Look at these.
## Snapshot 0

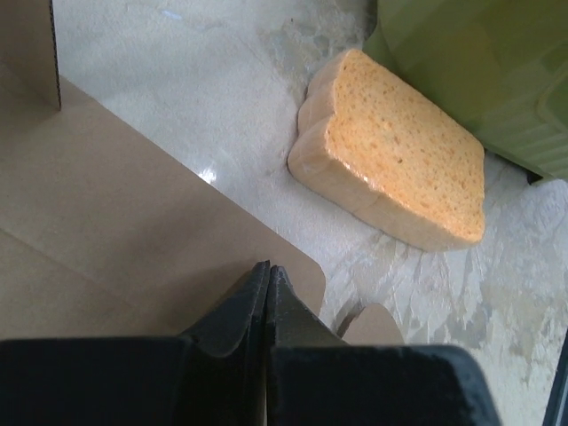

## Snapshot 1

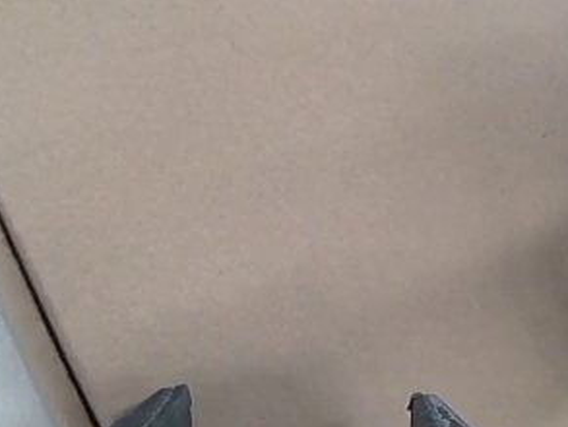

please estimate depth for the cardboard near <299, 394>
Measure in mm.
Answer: 165
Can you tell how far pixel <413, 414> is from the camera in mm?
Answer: 131
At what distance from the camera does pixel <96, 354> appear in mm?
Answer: 155
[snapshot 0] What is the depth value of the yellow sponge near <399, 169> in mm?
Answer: 166
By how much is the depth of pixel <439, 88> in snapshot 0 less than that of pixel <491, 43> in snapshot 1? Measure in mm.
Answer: 34
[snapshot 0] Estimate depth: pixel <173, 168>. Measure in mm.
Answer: 145
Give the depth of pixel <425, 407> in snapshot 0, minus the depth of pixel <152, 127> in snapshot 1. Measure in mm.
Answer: -147
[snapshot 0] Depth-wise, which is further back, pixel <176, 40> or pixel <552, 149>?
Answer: pixel <552, 149>
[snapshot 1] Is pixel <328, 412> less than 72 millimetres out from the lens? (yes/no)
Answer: no
